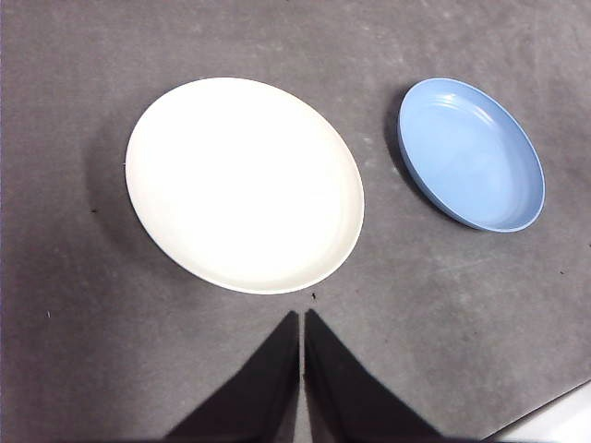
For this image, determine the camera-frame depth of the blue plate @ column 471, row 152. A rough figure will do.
~52 centimetres
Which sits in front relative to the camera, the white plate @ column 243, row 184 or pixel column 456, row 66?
the white plate @ column 243, row 184
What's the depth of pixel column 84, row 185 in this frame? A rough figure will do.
~32 centimetres
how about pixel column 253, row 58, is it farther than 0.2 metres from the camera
yes
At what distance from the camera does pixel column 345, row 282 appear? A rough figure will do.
~38 centimetres
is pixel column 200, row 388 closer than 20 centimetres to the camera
no
